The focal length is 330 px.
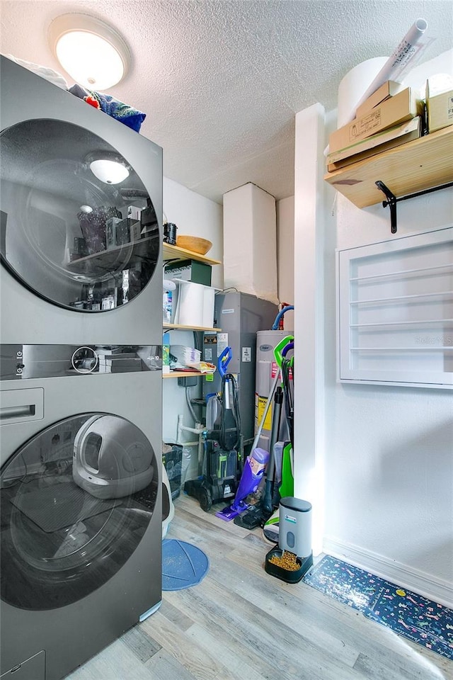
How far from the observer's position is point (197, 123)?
2.05m

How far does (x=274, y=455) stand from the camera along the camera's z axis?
222cm

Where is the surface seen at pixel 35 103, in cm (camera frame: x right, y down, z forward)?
(-58, -72, 100)

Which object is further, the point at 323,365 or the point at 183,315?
the point at 183,315

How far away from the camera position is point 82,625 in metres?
1.10

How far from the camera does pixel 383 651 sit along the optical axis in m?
1.24

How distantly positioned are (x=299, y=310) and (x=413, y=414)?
0.79 metres

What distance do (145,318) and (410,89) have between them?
1.32m

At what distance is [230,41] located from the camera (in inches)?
59.4

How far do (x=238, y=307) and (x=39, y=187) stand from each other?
180cm

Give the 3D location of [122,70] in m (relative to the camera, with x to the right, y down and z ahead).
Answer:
(-0.52, -1.33, 1.63)

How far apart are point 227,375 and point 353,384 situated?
1.02 meters

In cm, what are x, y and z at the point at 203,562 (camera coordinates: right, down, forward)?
(-12, 116, 172)

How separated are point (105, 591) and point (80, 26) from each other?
224cm

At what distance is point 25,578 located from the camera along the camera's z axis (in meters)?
0.98

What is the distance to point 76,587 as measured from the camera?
108 cm

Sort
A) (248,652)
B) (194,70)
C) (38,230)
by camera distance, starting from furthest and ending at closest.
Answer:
(194,70) → (248,652) → (38,230)

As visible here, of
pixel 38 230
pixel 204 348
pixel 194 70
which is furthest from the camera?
pixel 204 348

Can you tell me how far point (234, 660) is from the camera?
3.88 feet

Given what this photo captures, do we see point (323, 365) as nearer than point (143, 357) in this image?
No

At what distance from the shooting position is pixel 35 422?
3.26 ft

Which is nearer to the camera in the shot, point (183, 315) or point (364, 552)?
point (364, 552)

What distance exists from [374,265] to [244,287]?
1257 millimetres
